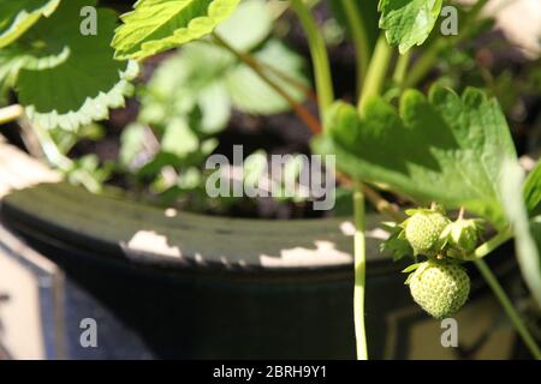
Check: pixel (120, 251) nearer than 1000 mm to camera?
yes
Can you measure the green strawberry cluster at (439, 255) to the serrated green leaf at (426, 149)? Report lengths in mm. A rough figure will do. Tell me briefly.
Around 36 mm, point to point.
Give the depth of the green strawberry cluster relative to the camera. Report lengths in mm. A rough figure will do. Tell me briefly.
454 mm or so.
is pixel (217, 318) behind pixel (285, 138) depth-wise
no
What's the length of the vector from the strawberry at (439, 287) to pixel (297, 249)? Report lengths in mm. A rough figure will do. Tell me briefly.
Best guess: 83 mm.
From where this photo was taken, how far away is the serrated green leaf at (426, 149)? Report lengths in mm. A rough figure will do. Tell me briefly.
The serrated green leaf at (426, 149) sits about 461 mm away.
